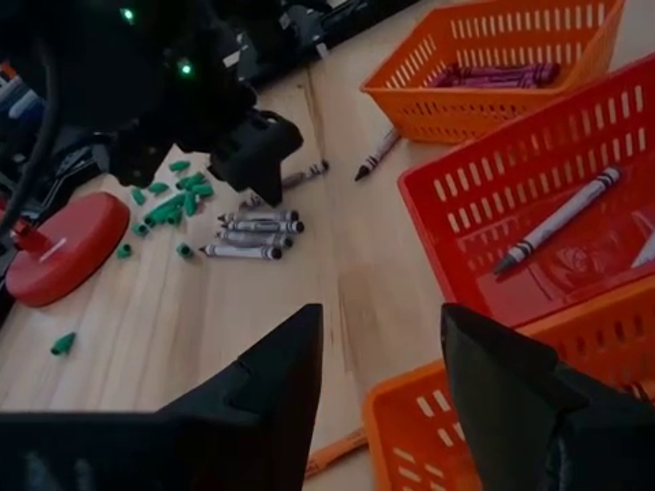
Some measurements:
Which direction and how far sideways to align the fingertips with the silvery grey crayon near column 603, row 182 in cm?
Answer:
Right: 12.7 cm
Along the approach vector, what's the offset from the TCP to the silvery grey crayon near column 603, row 182 in cm?
Answer:
14.2 cm
